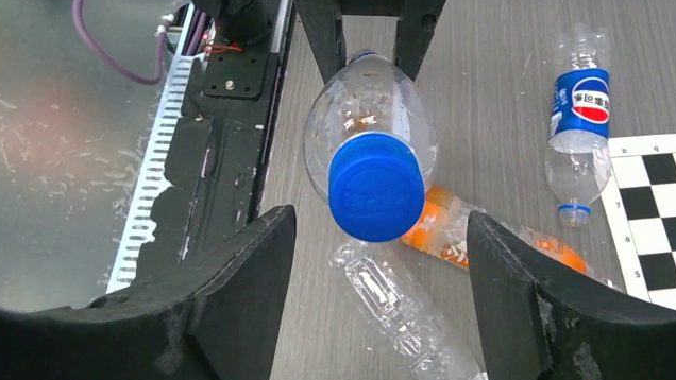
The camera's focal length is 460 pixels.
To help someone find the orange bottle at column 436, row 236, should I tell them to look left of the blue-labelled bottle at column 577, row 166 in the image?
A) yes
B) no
A
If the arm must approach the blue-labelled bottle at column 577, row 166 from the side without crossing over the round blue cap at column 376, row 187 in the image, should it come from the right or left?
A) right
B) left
A
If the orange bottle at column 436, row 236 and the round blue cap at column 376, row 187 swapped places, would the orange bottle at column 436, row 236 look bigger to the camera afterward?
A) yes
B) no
A
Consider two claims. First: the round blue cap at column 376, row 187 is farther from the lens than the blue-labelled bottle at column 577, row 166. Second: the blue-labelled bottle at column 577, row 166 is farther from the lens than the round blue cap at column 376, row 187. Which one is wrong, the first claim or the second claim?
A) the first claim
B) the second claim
A
